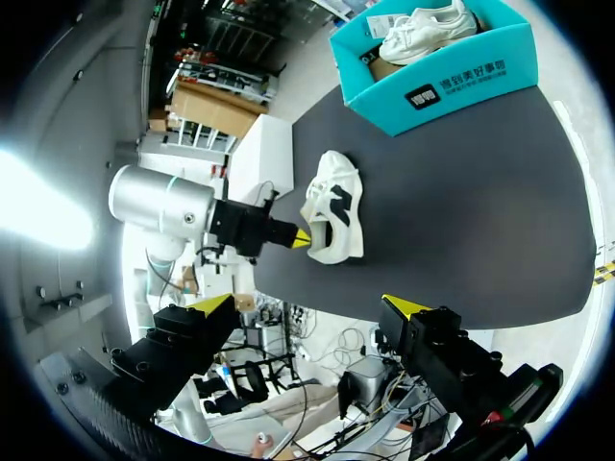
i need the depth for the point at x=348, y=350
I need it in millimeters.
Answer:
1378
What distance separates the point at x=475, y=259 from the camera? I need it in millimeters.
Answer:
256
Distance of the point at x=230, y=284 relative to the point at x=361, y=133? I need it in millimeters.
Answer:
3836
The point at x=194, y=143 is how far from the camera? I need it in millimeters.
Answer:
4120
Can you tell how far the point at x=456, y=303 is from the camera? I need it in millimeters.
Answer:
273
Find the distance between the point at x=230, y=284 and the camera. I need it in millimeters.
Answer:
3645
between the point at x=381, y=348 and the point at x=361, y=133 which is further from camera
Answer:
point at x=381, y=348
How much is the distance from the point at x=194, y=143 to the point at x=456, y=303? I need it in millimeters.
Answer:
5379
